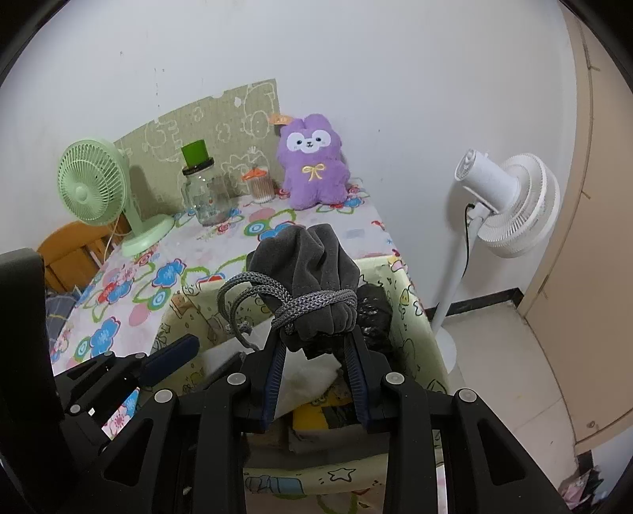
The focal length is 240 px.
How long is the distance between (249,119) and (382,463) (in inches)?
24.73

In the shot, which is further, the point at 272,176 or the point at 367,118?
the point at 272,176

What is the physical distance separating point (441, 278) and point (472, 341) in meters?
0.395

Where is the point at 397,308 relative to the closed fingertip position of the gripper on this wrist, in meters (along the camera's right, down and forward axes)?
(0.059, -0.009, 0.039)

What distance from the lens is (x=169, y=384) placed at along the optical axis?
0.489 ft

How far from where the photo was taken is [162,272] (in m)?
0.398

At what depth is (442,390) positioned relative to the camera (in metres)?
0.106

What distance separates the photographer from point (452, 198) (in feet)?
2.077

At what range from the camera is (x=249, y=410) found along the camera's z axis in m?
0.067

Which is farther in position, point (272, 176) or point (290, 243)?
point (272, 176)

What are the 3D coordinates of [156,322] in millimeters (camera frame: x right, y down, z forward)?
(-235, 77, 303)

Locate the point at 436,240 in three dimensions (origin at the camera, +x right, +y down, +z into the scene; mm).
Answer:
(405, -101, 733)

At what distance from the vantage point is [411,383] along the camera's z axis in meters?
0.073

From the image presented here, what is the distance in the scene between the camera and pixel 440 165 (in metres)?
0.565

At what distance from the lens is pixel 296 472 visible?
3.67 inches

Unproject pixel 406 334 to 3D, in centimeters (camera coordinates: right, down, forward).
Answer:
(6.2, 4.3, 15.2)

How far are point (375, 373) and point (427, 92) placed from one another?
0.649m

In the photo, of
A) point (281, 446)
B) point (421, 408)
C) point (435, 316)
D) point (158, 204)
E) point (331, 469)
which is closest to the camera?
point (421, 408)

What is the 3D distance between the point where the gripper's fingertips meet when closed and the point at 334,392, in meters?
0.054

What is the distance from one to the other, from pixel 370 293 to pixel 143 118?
2.259ft

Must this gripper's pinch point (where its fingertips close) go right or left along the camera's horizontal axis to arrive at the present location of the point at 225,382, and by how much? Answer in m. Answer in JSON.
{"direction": "left", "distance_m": 0.032}

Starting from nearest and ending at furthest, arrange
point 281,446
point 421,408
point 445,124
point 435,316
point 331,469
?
point 421,408, point 331,469, point 281,446, point 445,124, point 435,316

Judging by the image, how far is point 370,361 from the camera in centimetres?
8.7

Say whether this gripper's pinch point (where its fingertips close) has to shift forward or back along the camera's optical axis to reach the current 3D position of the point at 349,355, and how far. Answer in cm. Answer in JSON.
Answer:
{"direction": "back", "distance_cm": 3.2}

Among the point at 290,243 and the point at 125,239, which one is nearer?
the point at 290,243

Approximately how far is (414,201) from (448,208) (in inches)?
5.06

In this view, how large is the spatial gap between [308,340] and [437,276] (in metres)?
0.877
